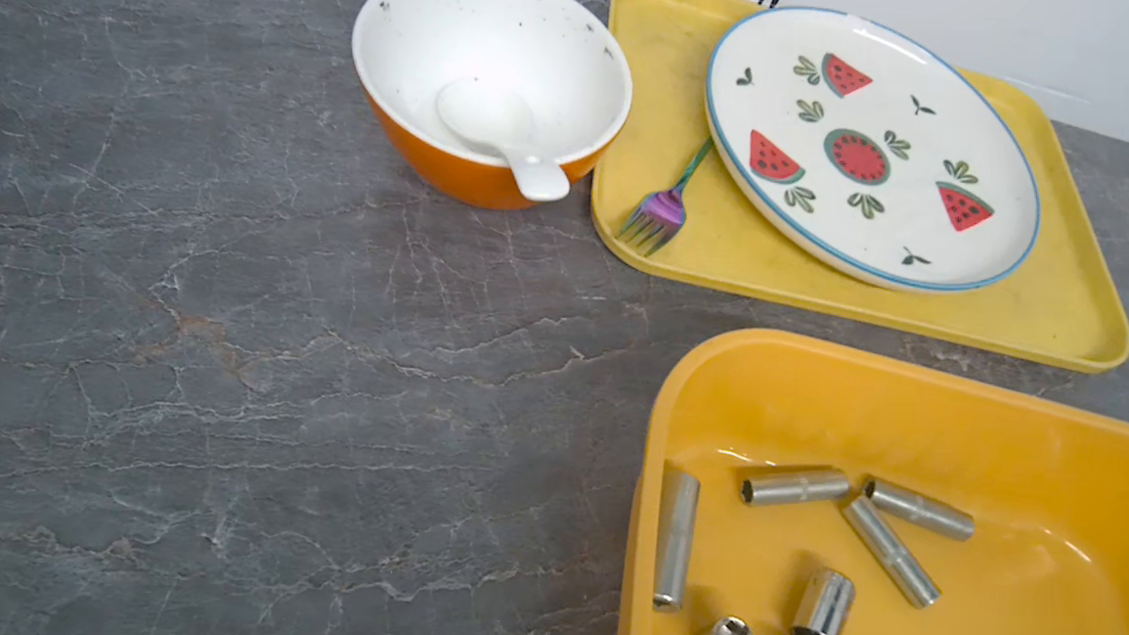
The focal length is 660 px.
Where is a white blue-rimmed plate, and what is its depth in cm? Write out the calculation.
Position in the image: (870, 151)
Edges: (717, 46), (1023, 259)
Apparent size = sqrt((1023 - 717)^2 + (259 - 46)^2) = 373 px
Physical size: about 20.3 cm
Depth = focal length * physical size / apparent size = 660 * 20.3 / 373 = 35.9 cm
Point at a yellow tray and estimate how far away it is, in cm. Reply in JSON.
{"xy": [1117, 619], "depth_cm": 28.3}
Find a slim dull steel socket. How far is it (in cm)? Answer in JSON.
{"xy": [890, 550], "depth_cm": 26.6}
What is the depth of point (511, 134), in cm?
31.7
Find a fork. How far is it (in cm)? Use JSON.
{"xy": [654, 224], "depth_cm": 32.1}
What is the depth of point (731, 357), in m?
0.23
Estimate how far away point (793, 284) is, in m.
0.33
